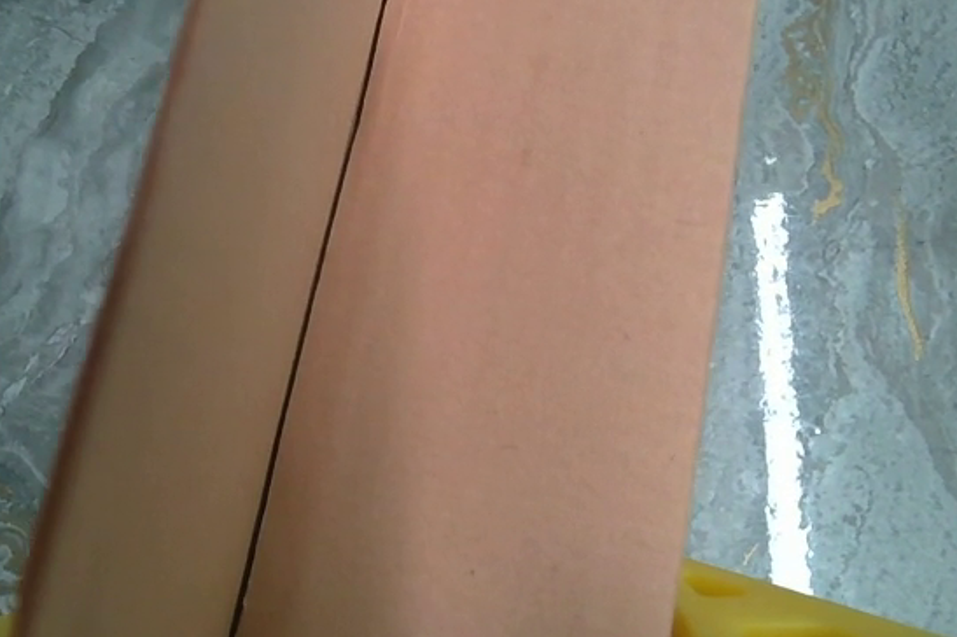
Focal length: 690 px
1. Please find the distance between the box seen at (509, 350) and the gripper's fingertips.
1.7 in
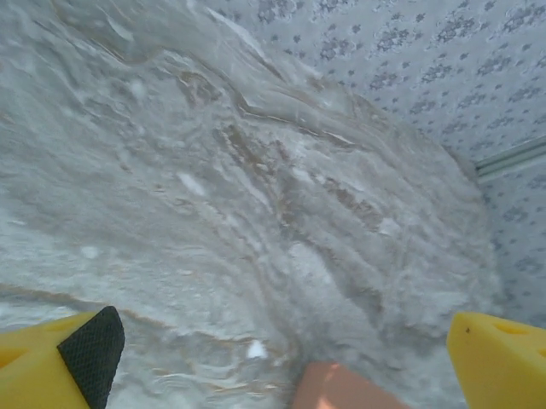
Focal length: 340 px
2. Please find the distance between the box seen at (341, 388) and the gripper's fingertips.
10.2 in
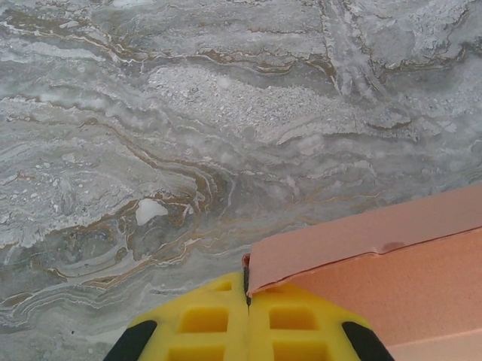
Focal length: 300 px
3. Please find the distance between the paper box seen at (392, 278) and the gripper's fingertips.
1.6 in
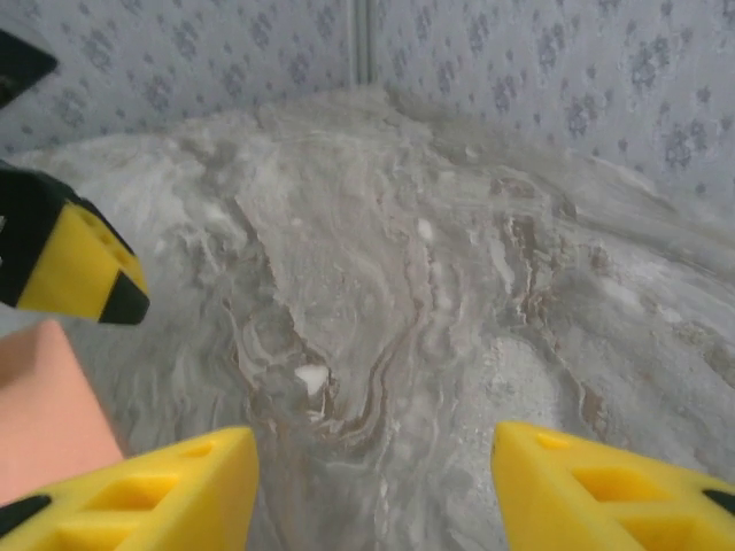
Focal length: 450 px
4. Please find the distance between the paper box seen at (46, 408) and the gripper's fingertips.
3.6 in
